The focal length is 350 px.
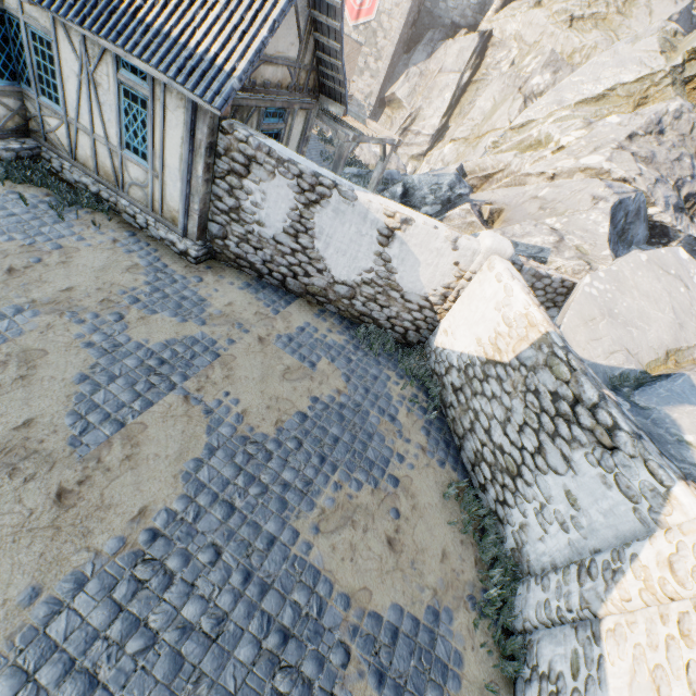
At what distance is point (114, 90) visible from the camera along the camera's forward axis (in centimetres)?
684

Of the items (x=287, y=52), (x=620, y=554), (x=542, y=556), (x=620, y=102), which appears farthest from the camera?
(x=620, y=102)

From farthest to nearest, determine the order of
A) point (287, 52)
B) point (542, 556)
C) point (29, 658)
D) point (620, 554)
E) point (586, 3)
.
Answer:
point (586, 3) > point (287, 52) > point (542, 556) > point (620, 554) > point (29, 658)

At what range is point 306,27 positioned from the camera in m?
7.52

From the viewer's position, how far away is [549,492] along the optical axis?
534 centimetres

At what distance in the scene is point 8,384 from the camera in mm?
4898

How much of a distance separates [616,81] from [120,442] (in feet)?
91.7

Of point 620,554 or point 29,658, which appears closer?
point 29,658

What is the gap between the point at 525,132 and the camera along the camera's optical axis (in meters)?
21.7

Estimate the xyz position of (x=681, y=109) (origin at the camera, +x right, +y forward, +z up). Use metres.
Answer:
(12.83, 13.40, 9.19)

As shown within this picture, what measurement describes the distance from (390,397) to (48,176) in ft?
30.3

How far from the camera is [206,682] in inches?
143

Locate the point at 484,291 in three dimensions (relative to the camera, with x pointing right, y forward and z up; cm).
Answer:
(283, 721, 116)

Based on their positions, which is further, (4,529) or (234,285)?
(234,285)

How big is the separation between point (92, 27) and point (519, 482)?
10647 mm

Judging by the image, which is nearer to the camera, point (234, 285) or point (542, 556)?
point (542, 556)

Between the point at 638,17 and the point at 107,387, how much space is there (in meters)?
37.9

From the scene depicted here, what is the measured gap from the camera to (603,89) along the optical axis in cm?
1939

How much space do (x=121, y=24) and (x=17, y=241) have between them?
4335 millimetres

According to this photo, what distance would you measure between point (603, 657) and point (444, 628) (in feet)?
6.03

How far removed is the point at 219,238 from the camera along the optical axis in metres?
8.18

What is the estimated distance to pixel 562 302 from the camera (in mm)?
8836

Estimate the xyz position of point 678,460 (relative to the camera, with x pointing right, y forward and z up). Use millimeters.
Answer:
(4257, 4488, -1452)
